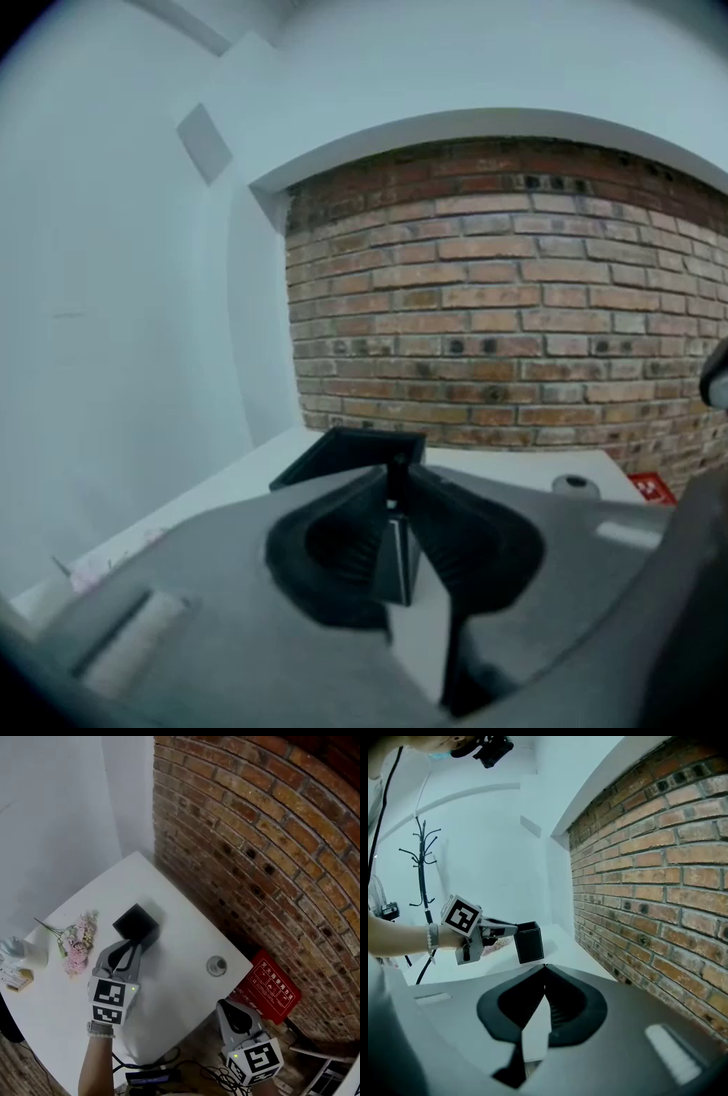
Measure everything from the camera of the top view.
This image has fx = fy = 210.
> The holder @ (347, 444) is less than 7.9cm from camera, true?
no
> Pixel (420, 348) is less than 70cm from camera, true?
yes
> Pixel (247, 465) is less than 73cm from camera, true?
yes
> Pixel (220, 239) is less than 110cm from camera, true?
yes
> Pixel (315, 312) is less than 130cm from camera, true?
yes
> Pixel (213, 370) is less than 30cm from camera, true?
no
